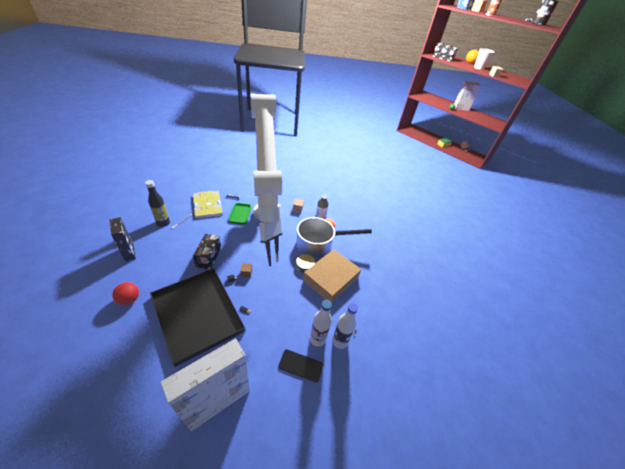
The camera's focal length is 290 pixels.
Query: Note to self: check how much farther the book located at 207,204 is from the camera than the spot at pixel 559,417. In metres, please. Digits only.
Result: 0.52
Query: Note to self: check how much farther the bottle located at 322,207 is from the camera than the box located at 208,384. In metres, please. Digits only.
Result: 0.75
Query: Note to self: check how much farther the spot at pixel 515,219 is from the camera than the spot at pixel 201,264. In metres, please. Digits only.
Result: 0.50
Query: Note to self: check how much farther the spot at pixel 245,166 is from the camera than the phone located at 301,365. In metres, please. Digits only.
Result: 0.81
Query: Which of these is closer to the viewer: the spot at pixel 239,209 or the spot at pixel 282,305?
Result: spot at pixel 282,305
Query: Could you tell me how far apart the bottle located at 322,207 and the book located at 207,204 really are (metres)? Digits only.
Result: 0.58
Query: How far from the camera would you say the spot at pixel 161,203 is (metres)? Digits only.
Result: 1.27
